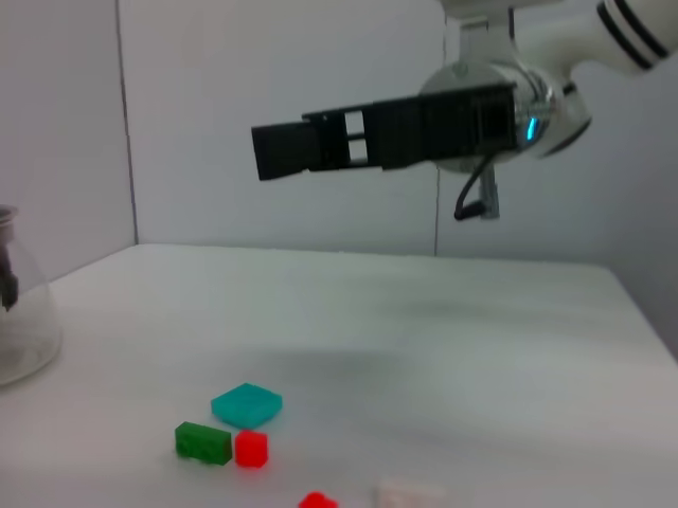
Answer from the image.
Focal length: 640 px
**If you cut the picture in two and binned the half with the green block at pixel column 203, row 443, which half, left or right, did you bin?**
left

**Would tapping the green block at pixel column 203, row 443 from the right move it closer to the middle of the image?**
no

